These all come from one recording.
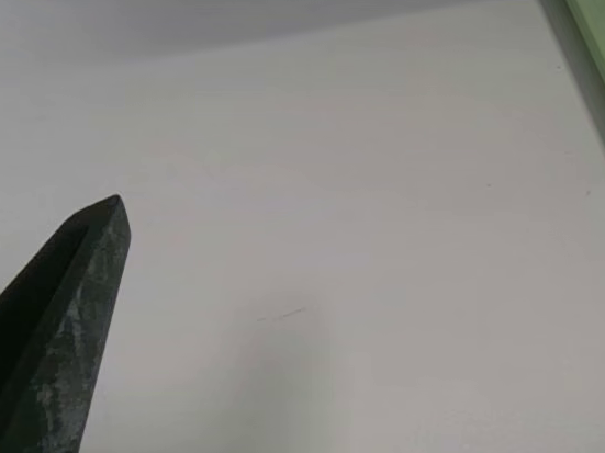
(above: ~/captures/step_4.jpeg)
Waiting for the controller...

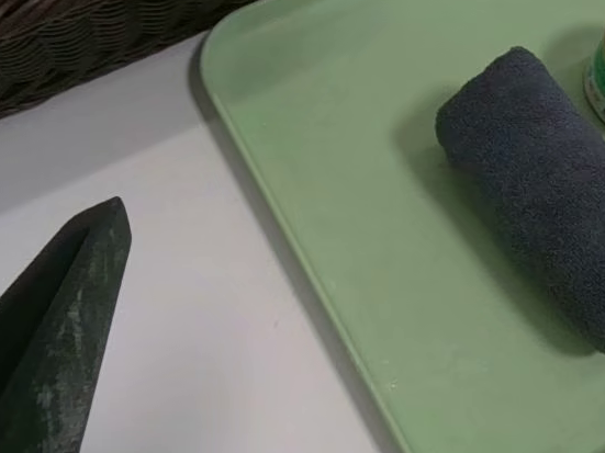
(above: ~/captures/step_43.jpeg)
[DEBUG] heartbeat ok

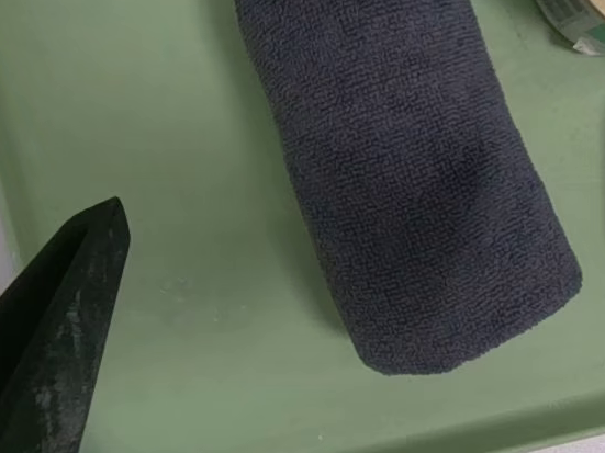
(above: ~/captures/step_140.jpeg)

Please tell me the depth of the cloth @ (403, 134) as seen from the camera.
The cloth @ (403, 134) sits about 16.5 cm away.
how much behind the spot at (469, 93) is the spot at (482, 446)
About 4.9 cm.
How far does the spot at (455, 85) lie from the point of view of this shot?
16.8 cm.
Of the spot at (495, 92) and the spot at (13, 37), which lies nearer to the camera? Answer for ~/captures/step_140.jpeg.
The spot at (495, 92), I think.
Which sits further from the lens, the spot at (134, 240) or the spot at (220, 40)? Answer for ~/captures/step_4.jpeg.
The spot at (220, 40) is further away.
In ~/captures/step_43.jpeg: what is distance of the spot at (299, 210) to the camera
32.6 cm, roughly.
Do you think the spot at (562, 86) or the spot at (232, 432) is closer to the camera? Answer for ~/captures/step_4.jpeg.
The spot at (232, 432), it seems.
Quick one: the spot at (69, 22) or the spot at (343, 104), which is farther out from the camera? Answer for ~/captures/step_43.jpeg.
The farther one is the spot at (343, 104).
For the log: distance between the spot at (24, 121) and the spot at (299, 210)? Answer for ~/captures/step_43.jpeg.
roughly 14.3 cm
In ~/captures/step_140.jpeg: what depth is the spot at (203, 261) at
About 21.7 cm.
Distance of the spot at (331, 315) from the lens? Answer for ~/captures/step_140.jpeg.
The depth is 21.8 cm.
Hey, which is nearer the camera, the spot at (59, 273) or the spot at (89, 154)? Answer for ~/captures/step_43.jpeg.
I'd say the spot at (59, 273).
